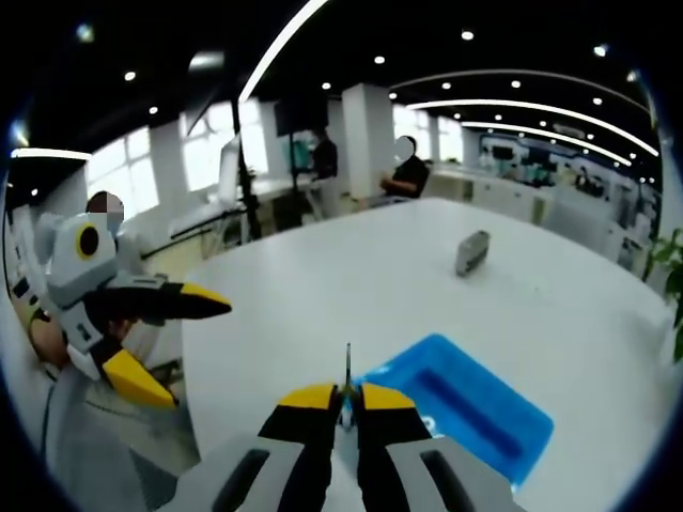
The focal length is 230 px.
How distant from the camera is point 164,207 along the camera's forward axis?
3023 millimetres

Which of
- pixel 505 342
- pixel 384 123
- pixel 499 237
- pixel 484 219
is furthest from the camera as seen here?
pixel 384 123

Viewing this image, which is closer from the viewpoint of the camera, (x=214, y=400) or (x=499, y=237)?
(x=214, y=400)

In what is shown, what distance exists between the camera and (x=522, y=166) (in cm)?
348.6

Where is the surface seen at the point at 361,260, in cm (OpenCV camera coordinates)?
(4.5, 1.0, 50.5)

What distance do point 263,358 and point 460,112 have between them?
22.041 ft

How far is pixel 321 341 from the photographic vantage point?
29.1 cm

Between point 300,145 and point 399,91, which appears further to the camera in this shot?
point 399,91

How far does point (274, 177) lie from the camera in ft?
13.087

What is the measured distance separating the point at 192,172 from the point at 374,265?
4.037m

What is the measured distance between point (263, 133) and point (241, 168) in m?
3.580

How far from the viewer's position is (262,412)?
19.2cm

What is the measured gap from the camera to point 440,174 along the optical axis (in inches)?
115.14

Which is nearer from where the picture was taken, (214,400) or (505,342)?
(214,400)

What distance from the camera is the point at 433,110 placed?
4932 millimetres

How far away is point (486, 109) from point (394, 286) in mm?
6045

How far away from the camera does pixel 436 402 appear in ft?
0.606

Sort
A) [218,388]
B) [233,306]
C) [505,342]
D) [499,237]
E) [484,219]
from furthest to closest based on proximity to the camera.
[484,219], [499,237], [233,306], [505,342], [218,388]

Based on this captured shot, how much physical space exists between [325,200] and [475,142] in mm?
5503

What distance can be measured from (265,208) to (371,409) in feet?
9.068

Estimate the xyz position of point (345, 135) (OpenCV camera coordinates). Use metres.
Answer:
(0.082, -2.574, 4.334)

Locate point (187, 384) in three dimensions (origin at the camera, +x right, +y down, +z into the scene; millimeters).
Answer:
(-209, 167, 216)

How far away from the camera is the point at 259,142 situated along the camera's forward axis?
11.895 feet
